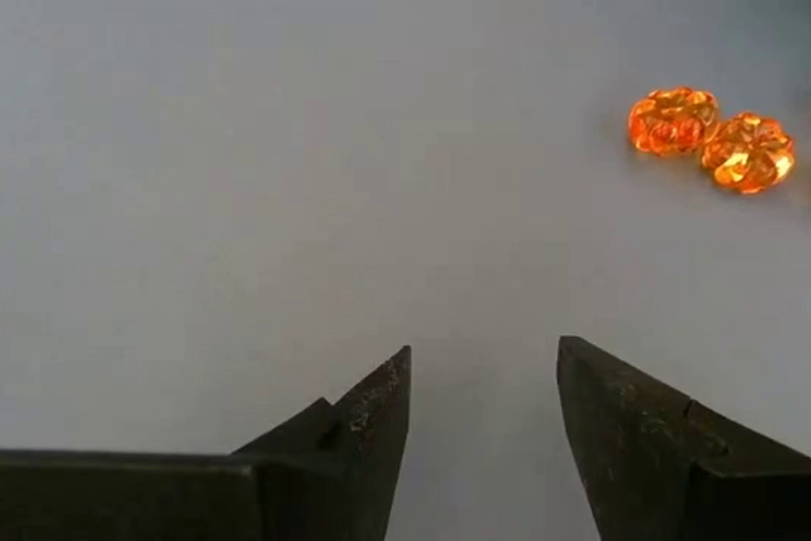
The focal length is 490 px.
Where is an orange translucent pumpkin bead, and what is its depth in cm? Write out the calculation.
Position in the image: (673, 117)
Endpoints: (628, 127), (718, 115)
Apparent size = √((718 − 628)² + (127 − 115)²) = 91 px
Actual size ≈ 2.6 cm
Distance = focal length × actual size ÷ apparent size = 490 × 2.6 ÷ 91 = 14.0 cm
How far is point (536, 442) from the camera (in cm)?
12.8
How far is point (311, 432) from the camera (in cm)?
6.5
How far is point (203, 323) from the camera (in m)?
0.14
